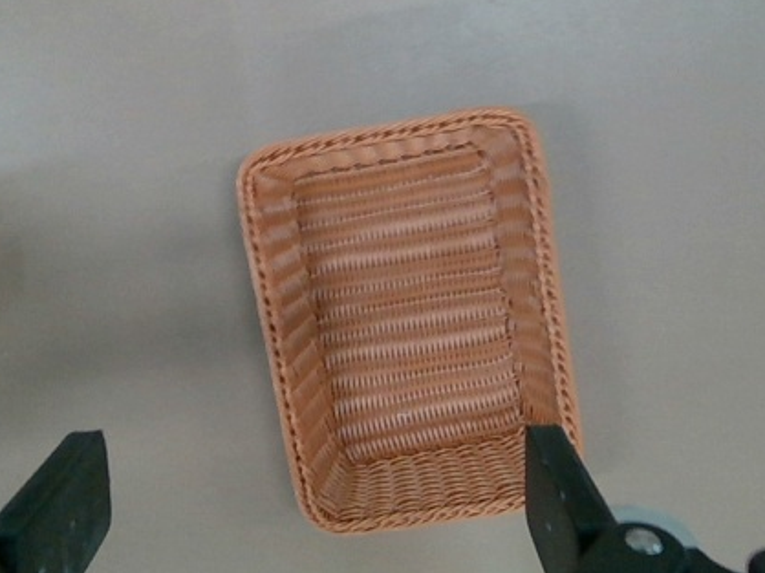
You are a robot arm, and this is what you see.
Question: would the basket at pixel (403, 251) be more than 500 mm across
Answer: no

